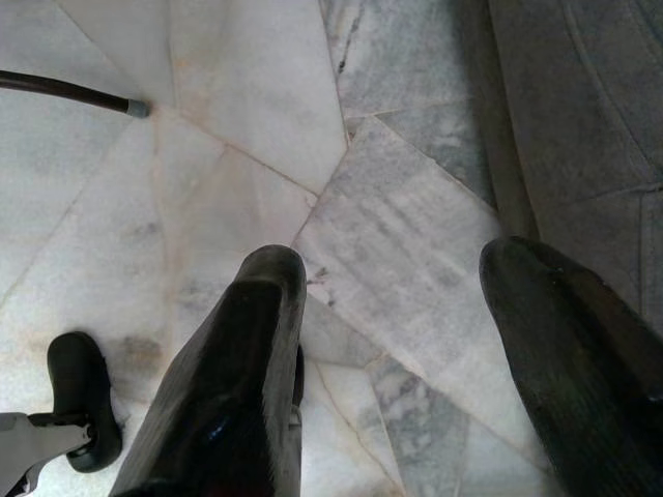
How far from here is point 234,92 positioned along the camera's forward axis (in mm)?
664

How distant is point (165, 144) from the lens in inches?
25.61

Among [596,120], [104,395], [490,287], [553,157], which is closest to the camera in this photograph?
[490,287]

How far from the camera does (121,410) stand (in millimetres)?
615

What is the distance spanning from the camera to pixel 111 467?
0.613 meters

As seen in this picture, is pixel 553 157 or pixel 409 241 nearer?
pixel 553 157

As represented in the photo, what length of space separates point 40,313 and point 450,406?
640mm

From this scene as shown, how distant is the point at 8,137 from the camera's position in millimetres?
634

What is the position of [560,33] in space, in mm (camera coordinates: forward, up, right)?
(356, 181, 194)

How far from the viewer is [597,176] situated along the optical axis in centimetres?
35.6

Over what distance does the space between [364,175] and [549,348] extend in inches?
23.99

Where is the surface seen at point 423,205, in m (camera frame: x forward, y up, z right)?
(0.671, 0.063, 0.143)

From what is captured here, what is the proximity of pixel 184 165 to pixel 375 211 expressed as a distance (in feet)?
1.011

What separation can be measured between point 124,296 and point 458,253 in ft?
1.712

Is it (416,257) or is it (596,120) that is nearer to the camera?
(596,120)

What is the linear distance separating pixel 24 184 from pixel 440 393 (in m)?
0.719

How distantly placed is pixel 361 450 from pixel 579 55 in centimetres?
58.4

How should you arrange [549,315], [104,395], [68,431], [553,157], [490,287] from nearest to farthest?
1. [549,315]
2. [490,287]
3. [553,157]
4. [68,431]
5. [104,395]

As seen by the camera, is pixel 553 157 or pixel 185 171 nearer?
pixel 553 157

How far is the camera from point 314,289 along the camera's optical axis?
0.652m

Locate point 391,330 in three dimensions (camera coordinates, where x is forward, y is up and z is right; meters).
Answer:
(0.656, -0.135, 0.090)

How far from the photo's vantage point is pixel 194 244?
643 mm

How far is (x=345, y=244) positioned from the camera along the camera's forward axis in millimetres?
660
